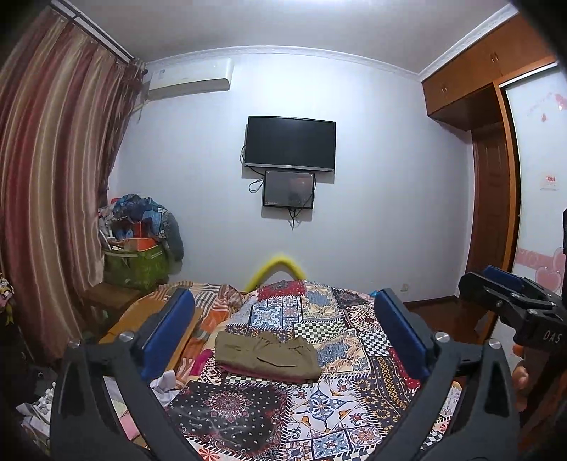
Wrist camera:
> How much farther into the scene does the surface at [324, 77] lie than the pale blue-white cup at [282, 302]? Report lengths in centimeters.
Can't see any pale blue-white cup.
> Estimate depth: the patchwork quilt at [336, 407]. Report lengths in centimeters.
37 centimeters.
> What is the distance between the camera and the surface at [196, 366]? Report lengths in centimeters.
52 centimeters.
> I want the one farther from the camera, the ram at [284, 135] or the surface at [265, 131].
Not visible.
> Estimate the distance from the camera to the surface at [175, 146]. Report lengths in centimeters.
168 centimeters.
